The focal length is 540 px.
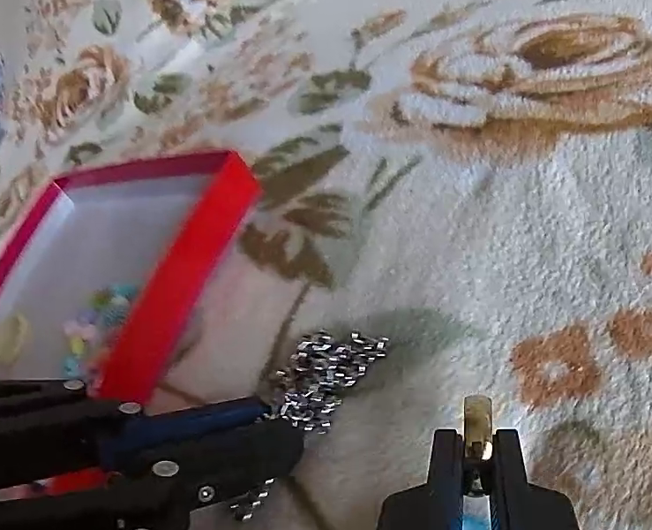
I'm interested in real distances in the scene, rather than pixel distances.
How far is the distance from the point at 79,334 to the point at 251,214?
113 millimetres

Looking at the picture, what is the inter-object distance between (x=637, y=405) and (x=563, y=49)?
17.6cm

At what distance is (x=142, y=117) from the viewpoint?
477mm

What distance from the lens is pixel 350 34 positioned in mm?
342

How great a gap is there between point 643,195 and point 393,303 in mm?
92

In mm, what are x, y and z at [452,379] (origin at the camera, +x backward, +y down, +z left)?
(-153, 33, -36)

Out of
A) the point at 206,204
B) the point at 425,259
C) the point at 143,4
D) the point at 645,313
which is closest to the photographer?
the point at 645,313

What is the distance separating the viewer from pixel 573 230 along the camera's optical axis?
160 millimetres

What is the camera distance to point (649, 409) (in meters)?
0.12

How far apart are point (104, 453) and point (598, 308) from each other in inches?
5.90

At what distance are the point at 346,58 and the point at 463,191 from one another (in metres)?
0.16

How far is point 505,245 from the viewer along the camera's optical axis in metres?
0.17

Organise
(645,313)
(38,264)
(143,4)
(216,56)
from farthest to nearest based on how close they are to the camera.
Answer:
(143,4)
(216,56)
(38,264)
(645,313)

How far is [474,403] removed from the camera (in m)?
0.12

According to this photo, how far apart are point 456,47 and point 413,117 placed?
0.06 m

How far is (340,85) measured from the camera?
0.30 m

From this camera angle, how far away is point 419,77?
10.37 inches

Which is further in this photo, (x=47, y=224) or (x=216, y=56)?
(x=216, y=56)

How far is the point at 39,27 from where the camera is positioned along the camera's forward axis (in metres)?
0.57

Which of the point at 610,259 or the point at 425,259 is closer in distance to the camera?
the point at 610,259

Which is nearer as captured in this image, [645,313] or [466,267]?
[645,313]

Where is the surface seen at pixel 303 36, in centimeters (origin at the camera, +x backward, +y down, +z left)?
(-38.3, -16.9, 2.4)

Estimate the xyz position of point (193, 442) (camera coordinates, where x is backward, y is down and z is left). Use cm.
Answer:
(-14.5, 4.8, 3.9)
